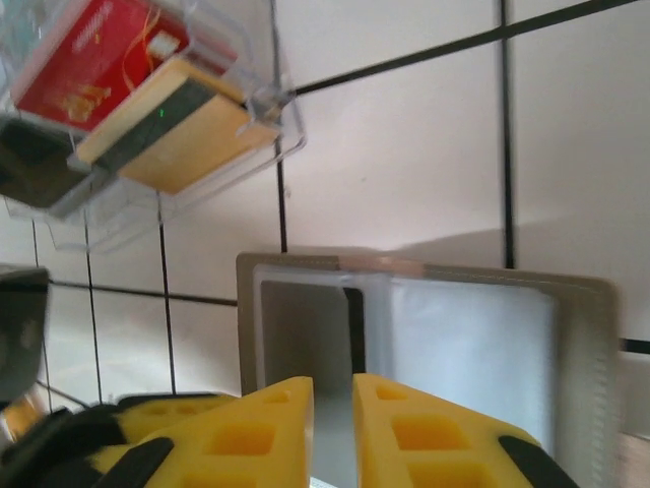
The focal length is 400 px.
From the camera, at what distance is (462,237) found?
0.14 m

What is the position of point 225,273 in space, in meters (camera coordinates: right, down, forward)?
(-0.053, 0.014, 0.217)

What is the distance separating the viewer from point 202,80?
0.15 meters

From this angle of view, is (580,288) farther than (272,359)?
No

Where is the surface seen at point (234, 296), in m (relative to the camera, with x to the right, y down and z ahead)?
(-0.048, 0.026, 0.214)

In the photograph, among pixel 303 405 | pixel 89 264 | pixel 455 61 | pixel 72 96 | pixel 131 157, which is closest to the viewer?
pixel 303 405

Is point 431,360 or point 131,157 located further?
point 131,157

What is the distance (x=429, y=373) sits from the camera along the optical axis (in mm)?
143

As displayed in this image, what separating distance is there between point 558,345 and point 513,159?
61mm

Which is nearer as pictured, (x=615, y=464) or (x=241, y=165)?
(x=615, y=464)

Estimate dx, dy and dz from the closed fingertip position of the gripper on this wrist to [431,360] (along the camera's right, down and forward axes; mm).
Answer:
(36, 5, 49)

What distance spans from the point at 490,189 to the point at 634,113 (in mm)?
43

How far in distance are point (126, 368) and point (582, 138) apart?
0.30 m

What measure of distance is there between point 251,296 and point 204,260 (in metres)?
0.05

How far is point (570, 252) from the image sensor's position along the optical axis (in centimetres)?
12.4

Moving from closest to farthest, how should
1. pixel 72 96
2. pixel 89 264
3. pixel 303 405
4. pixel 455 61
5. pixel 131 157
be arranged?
pixel 303 405 < pixel 455 61 < pixel 72 96 < pixel 131 157 < pixel 89 264

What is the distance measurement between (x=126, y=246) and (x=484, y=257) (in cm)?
23.3

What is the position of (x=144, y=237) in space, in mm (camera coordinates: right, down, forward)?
(-117, -7, 259)

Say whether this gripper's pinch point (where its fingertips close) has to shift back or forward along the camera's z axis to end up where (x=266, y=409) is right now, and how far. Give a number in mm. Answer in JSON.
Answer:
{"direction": "back", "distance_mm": 20}

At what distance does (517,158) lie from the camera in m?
0.13

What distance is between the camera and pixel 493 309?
12.8cm

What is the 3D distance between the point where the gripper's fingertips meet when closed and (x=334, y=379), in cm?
7.6

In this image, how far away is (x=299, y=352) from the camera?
175mm

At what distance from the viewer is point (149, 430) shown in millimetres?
140

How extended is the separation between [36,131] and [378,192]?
0.17m

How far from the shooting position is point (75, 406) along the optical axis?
34.0 cm

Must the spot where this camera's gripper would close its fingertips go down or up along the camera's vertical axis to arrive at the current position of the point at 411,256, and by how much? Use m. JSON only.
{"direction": "up", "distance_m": 0.031}
